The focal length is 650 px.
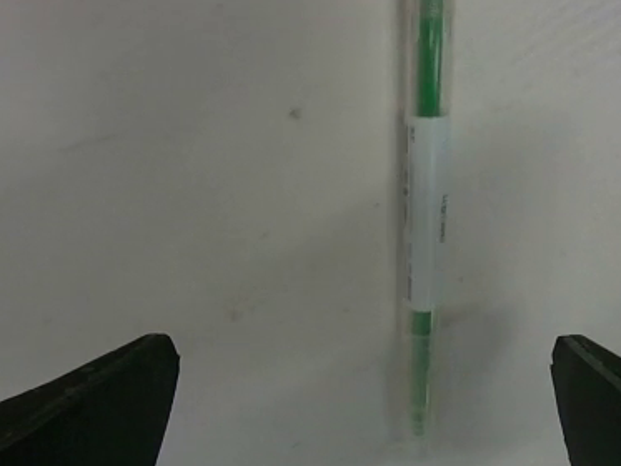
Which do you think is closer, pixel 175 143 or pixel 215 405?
pixel 175 143

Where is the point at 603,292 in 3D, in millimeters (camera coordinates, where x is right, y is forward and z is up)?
(77, 162, -15)

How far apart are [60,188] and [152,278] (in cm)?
3.0

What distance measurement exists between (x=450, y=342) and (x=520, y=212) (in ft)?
0.134

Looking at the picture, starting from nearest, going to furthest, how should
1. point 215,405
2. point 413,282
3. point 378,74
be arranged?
point 378,74, point 413,282, point 215,405

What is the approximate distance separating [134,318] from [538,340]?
108mm

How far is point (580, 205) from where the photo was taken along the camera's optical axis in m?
0.152

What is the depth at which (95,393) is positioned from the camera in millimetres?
113

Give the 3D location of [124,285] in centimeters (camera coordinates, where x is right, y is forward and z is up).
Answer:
(-4.7, 17.0, -1.3)

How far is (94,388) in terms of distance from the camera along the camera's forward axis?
112mm

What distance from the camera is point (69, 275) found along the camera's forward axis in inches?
6.67

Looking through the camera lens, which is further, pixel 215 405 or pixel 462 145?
pixel 215 405

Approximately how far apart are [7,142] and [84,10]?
3.6cm

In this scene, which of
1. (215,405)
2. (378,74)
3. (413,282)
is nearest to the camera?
(378,74)

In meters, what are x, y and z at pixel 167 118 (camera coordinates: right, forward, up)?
(-0.031, 0.150, 0.025)

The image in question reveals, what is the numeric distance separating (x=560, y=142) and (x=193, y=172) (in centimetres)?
8.5

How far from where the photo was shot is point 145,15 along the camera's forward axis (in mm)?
141

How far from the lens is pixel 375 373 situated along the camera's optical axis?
0.178 meters

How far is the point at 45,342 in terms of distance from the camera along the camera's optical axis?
7.04 inches

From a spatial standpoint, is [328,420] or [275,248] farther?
[328,420]

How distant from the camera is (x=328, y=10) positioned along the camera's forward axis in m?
0.138

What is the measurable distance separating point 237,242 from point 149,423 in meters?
0.048

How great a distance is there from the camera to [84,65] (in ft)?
0.480
